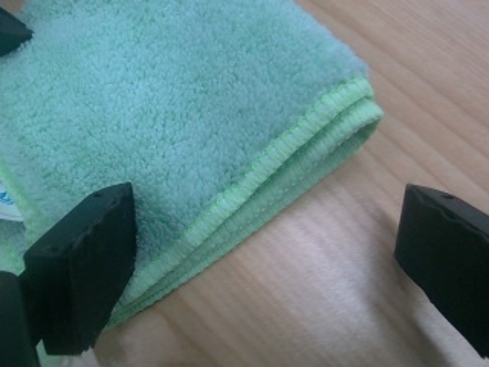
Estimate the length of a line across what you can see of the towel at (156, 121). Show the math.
Real size ≈ 10.2 cm
Endpoints: (8, 188), (337, 40)
Size in the image = √((337 - 8)² + (188 - 40)²) = 361 px
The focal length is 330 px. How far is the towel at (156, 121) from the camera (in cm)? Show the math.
Depth = focal length · real size / size in the image = 330 · 10.2 / 361 = 9.3 cm
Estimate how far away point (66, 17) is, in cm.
12.0
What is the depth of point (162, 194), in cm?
9.0
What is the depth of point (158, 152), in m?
0.094
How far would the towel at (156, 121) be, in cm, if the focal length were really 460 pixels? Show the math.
Depth = focal length · real size / size in the image = 460 · 10.2 / 361 = 13.0 cm
